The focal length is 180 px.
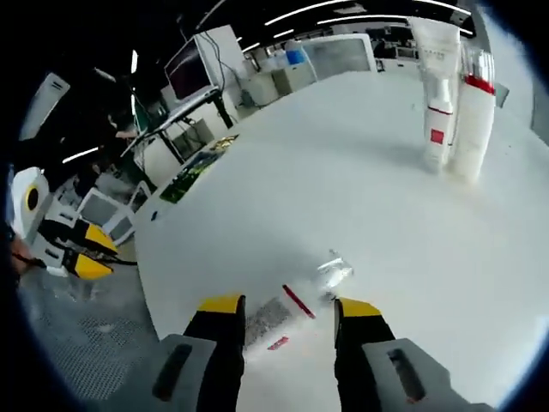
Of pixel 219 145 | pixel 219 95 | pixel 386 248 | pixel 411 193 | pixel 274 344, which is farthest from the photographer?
pixel 219 95

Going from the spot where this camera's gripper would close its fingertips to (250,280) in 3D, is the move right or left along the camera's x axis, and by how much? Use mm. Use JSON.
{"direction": "left", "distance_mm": 43}

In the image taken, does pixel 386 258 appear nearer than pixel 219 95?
Yes

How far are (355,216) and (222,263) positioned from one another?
0.447 feet

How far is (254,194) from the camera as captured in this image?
0.22 metres

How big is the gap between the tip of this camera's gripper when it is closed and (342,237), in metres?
0.06

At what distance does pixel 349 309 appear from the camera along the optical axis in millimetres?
86

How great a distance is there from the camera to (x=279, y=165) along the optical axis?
0.25 m

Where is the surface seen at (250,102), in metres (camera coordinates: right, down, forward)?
(-0.765, -2.449, 3.345)

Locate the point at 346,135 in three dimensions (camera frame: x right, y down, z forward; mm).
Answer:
(95, -126, 256)

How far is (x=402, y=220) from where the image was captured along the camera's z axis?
0.14 metres

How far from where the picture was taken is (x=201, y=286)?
0.16 meters

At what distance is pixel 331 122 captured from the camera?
0.30 metres

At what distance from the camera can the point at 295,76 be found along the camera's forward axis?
217.9 centimetres

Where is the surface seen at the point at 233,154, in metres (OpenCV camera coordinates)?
(-0.101, -0.118, 0.326)

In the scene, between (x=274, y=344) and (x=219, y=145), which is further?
(x=219, y=145)

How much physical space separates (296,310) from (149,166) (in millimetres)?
1790

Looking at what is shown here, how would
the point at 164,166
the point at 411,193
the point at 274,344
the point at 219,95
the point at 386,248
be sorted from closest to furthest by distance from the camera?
the point at 274,344, the point at 386,248, the point at 411,193, the point at 219,95, the point at 164,166

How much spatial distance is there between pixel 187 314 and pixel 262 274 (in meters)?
0.09

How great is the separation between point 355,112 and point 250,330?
0.39 metres

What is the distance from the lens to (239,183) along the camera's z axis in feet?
0.82

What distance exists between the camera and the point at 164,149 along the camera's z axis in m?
1.29

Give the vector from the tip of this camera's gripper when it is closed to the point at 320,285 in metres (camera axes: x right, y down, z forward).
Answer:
(0.015, -0.002, 0.002)

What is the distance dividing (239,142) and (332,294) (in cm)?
34.4

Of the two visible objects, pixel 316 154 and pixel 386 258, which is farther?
pixel 316 154

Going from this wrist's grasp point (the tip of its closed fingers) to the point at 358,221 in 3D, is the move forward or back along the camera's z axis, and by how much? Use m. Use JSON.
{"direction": "forward", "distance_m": 0.027}

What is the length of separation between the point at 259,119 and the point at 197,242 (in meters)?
0.37
